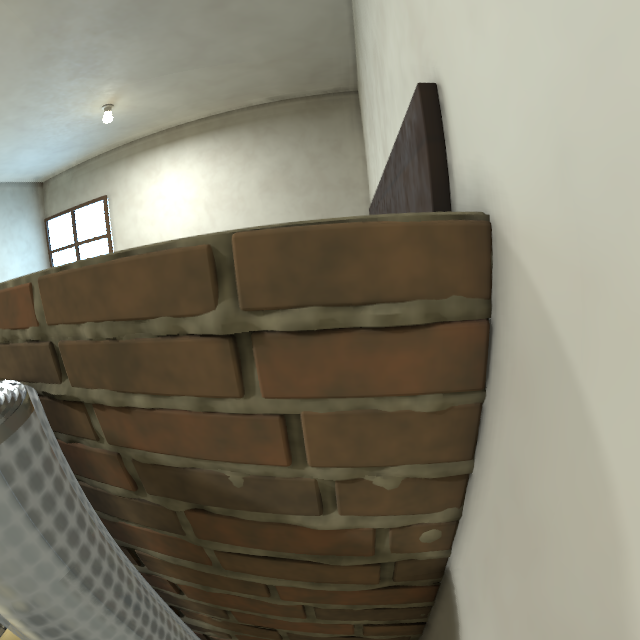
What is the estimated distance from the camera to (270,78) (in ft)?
7.335

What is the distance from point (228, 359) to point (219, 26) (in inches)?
84.72

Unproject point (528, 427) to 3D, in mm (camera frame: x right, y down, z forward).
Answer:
(115, 59, 152)

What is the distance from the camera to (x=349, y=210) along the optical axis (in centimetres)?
300.4

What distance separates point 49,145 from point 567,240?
3992 mm

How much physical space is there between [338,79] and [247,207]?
4.950 feet

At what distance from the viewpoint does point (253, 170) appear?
2998mm

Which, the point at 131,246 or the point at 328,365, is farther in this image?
the point at 131,246

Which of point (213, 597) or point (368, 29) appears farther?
point (368, 29)

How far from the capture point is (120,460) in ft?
1.003

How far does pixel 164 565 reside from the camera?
1.211 feet

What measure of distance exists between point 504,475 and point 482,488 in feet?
0.169

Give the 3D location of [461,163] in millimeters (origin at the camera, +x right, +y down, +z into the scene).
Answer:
(118, -130, 239)

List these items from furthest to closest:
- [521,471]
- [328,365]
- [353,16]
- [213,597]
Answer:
[353,16] > [213,597] > [328,365] > [521,471]

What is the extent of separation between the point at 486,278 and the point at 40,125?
3.415 meters

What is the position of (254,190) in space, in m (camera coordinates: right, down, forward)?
(-0.641, -1.268, 3.055)

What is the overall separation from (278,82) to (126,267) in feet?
9.513

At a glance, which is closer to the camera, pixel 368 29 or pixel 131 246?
pixel 368 29

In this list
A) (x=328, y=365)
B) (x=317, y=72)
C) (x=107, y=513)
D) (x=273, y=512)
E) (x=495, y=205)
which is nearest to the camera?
(x=495, y=205)

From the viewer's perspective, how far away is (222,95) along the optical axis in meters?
2.424

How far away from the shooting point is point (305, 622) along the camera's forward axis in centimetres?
37.3

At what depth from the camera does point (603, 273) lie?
0.088 meters

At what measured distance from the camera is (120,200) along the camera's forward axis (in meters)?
3.241
